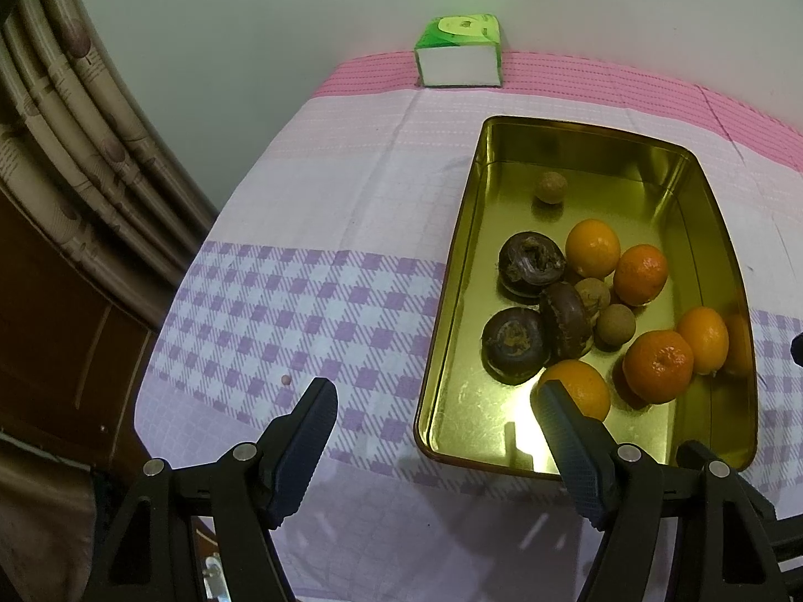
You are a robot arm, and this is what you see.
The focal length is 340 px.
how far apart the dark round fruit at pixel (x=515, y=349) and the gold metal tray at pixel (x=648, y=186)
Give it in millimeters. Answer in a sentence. The Euclidean distance from the dark round fruit at pixel (x=515, y=349) to the gold metal tray at pixel (x=648, y=186) measures 195 millimeters.
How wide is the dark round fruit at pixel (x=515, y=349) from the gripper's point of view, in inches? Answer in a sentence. The real-world width of the dark round fruit at pixel (x=515, y=349) is close to 1.3 inches.
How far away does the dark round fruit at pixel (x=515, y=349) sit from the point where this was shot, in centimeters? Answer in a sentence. The distance between the lens and the dark round fruit at pixel (x=515, y=349) is 16.8 centimeters.
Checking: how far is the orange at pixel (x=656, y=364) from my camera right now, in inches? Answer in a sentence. The orange at pixel (x=656, y=364) appears at a camera distance of 5.6 inches.
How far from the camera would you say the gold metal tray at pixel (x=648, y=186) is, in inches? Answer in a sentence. The distance from the camera to the gold metal tray at pixel (x=648, y=186) is 9.3 inches.
